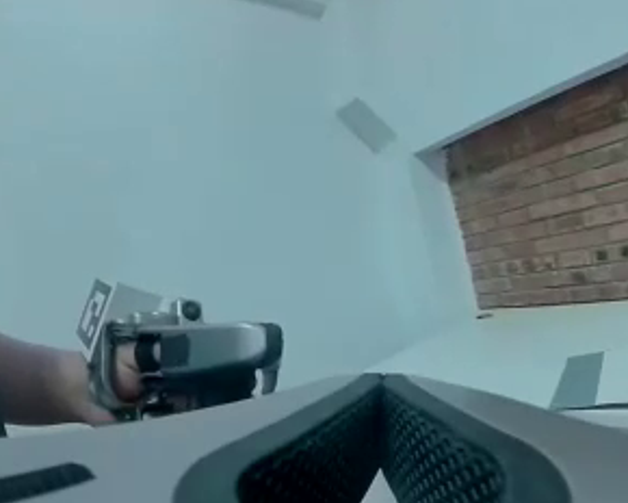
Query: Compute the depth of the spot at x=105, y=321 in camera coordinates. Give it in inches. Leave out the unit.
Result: 9.6
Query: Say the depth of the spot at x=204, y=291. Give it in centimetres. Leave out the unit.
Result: 92.0
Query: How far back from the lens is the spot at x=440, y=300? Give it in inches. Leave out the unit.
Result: 43.6
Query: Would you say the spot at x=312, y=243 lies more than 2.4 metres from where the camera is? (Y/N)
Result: N
